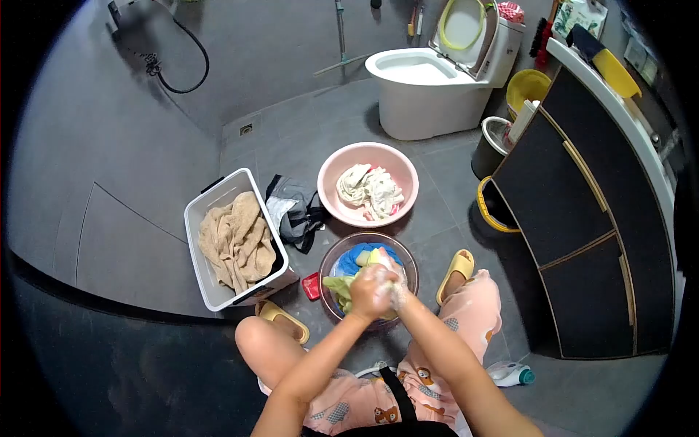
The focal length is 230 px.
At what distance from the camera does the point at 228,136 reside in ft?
4.135

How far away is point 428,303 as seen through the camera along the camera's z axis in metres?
0.792

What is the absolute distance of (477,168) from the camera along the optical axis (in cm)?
97.9

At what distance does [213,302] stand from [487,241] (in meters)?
1.605

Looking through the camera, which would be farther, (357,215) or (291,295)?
(357,215)

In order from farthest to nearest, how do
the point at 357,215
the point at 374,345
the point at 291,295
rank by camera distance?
the point at 357,215, the point at 291,295, the point at 374,345

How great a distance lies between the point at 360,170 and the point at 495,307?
76.9 centimetres

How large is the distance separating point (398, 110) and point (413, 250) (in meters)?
0.781

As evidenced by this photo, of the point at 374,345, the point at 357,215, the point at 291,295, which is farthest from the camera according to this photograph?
the point at 357,215

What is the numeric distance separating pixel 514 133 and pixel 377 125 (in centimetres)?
77.7

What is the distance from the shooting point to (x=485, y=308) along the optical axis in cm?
34.9

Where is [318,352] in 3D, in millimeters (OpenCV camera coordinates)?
(-55, 236, 349)

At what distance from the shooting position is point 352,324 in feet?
1.242

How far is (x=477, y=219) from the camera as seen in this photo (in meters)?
0.927

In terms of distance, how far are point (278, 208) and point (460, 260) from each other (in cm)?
76.3

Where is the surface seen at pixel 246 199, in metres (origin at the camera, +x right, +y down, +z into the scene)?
(-0.376, -0.074, 0.753)

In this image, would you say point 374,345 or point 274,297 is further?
point 274,297

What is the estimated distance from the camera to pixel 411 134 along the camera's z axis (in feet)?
4.002

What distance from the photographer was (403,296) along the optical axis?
16.67 inches

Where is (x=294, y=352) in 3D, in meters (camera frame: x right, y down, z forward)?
(-0.105, 0.253, 0.368)

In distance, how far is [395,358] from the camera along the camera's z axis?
0.737 meters

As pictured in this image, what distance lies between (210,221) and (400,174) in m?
0.784

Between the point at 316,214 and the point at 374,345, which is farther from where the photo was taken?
the point at 316,214
